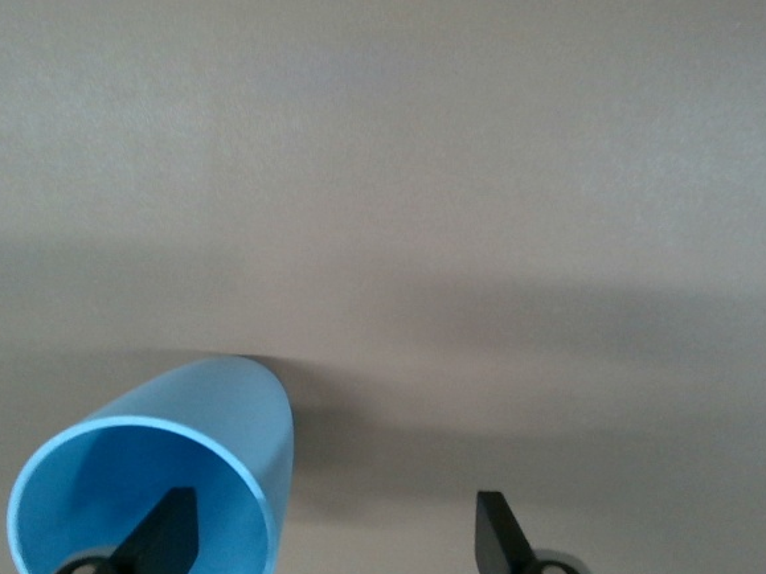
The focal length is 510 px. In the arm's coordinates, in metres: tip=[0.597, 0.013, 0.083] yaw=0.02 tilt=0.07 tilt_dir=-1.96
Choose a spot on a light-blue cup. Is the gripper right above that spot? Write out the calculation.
Light-blue cup: at (208, 426)
Going straight down, the gripper lands at: (356, 410)
Gap right in the picture ≈ -0.039 m
Gap up in the picture ≈ 0.029 m (measured parallel to the ground, though from here the point appears below the landing spot)
Picture right, in the arm's axes = (cos(yaw), sin(yaw)) = (cos(0.02), sin(0.02)) = (1.000, 0.020)
Picture up, in the arm's axes = (-sin(yaw), cos(yaw)) = (-0.020, 1.000)
Move = gap right × picture right + gap up × picture up = -0.039 × (1.000, 0.020) + 0.029 × (-0.020, 1.000) = (-0.040, 0.028) m
New position = tip + move = (0.597, 0.013) + (-0.040, 0.028) = (0.557, 0.041) m
Length of the move = √((-0.040)² + 0.028²) = 0.049 m
Lined up (within 0.02 m)? 0.049 ≥ 0.02, so no
